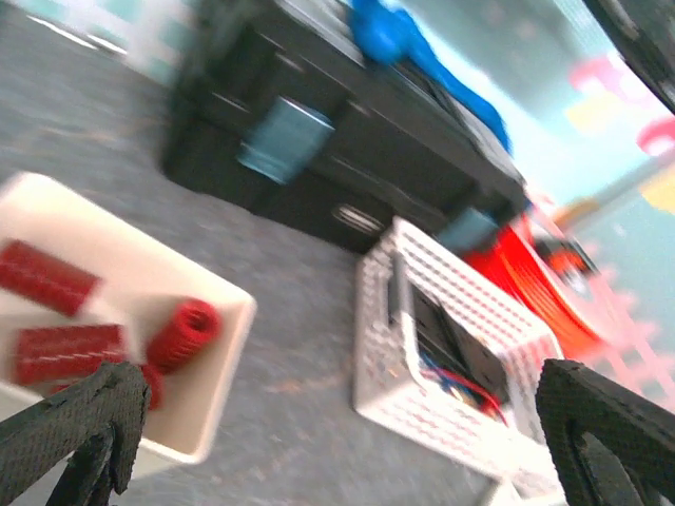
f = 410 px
what's the in-plane offset to the white basket @ [406, 403] from the tool tip's line
(in mm) Use a full sentence.
Answer:
The end effector points straight at the white basket @ [406, 403] after shifting 50 millimeters to the right and 191 millimeters down.
Is the large red spring @ [32, 273] to the gripper's left or to its right? Use a full sentence.
Answer:
To grasp the large red spring @ [32, 273], the jaws have to slide left.
How far is the large red spring @ [32, 273] from where the picture was taken? (in mm) Use a full sentence.
Answer:
The large red spring @ [32, 273] lies at roughly 233 millimeters from the camera.
